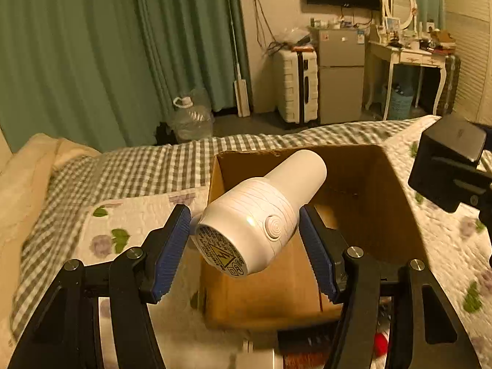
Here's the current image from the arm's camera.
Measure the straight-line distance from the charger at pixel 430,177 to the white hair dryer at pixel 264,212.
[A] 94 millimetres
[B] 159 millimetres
[A]

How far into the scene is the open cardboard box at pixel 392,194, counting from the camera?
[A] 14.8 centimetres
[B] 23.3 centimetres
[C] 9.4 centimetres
[B]

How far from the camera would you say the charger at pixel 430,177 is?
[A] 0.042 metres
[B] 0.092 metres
[B]

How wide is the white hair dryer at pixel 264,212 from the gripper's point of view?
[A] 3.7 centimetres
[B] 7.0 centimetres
[A]

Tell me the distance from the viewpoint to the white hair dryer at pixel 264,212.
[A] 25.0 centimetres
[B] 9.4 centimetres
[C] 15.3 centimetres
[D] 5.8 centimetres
[B]

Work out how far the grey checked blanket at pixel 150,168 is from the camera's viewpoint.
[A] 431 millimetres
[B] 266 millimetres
[A]

